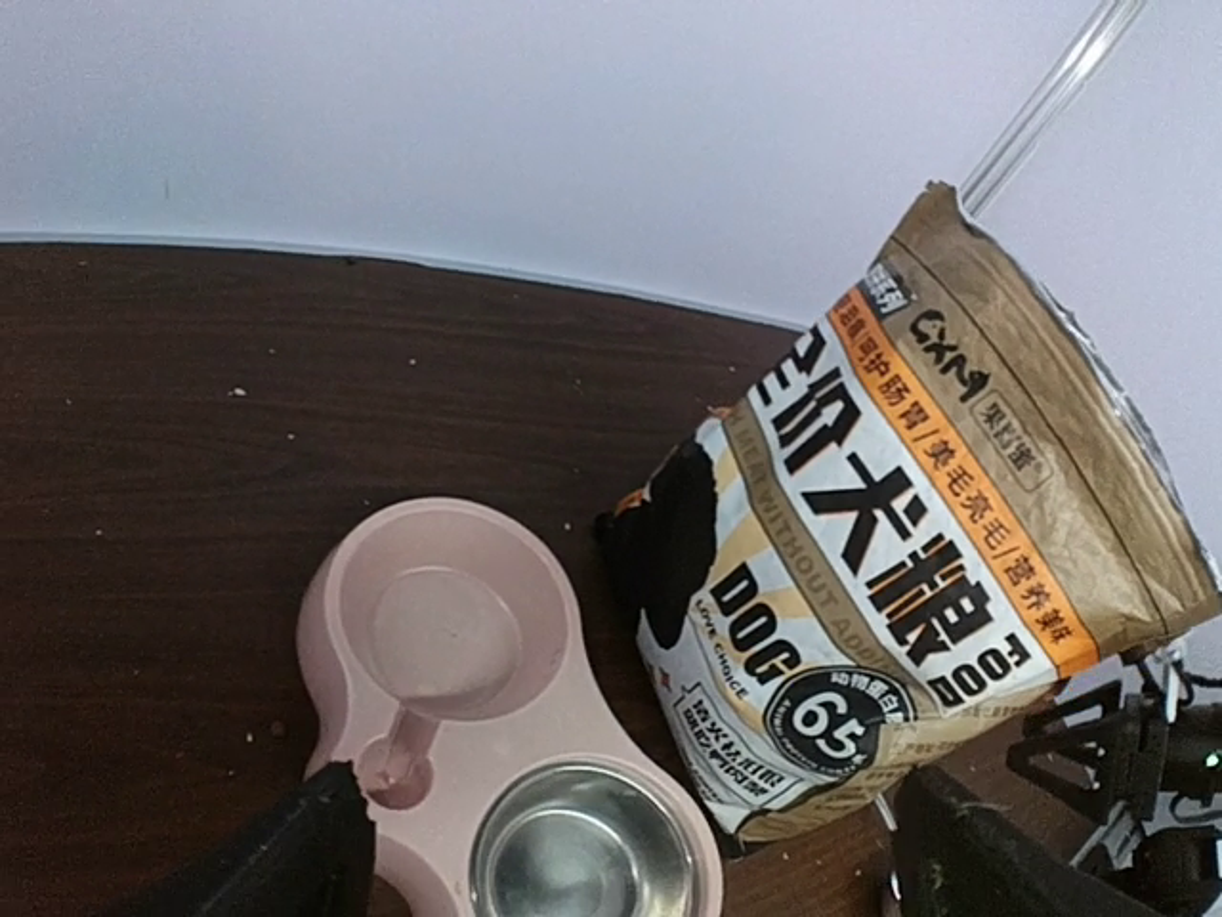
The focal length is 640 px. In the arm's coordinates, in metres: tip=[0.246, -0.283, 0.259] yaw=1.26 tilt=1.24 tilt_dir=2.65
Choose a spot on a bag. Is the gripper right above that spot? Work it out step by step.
Bag: at (930, 520)
Spot straight below the gripper: (413, 901)
Error right in the image ≈ 0.134 m
Error up in the image ≈ 0.121 m
Image right, in the arm's axes = (cos(yaw), sin(yaw)) = (cos(1.26), sin(1.26)) = (0.306, 0.952)
Image up, in the arm's axes = (-sin(yaw), cos(yaw)) = (-0.952, 0.306)
Move = error right · image right + error up · image up = 0.134 · (0.306, 0.952) + 0.121 · (-0.952, 0.306) = (-0.074, 0.165) m
Target = tip + move = (0.246, -0.283) + (-0.074, 0.165) = (0.172, -0.118) m
Distance to move = √((-0.074)² + 0.165²) = 0.181 m
Lined up (within 0.02 m)? 0.181 ≥ 0.02, so no
